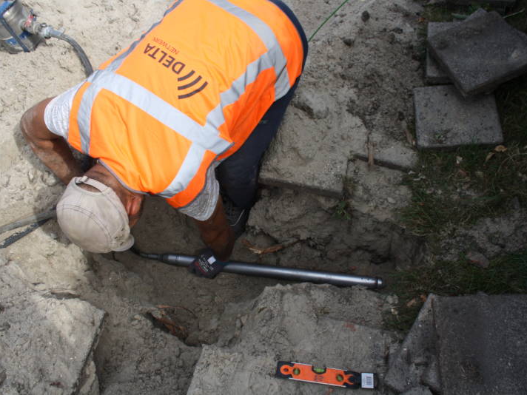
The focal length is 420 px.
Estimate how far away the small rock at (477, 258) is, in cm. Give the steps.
Opposite edges: (467, 253), (489, 264)
True size ≈ 15.2 cm
Size in the image = √((489 - 467)² + (264 - 253)²) = 25 px
Depth = focal length × true size / size in the image = 420 × 15.2 / 25 = 255.4 cm
